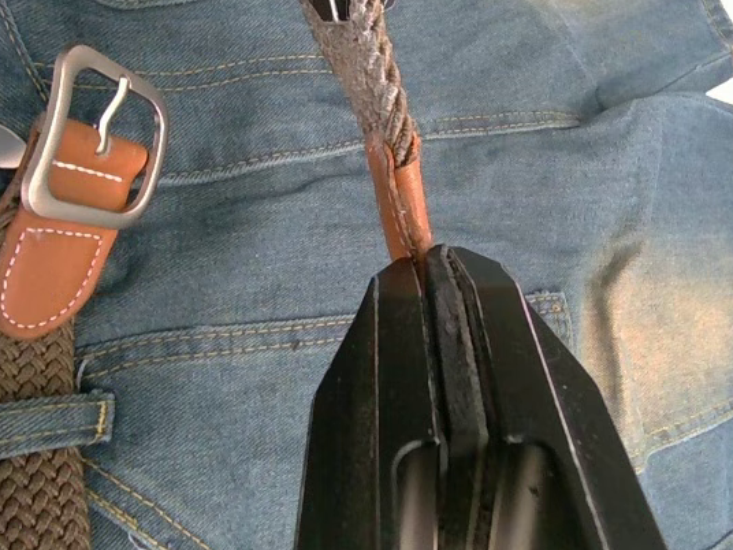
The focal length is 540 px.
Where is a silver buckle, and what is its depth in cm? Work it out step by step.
Position in the image: (77, 59)
Endpoints: (42, 125), (163, 159)
Size in pixels = sqrt((163 - 42)^2 + (159 - 125)^2) = 126 px
Physical size ≈ 3.8 cm
Depth = focal length * physical size / size in pixels = 540 * 3.8 / 126 = 16.3 cm
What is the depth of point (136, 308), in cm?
17.4
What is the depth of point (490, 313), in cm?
7.1
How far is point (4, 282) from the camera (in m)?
0.145
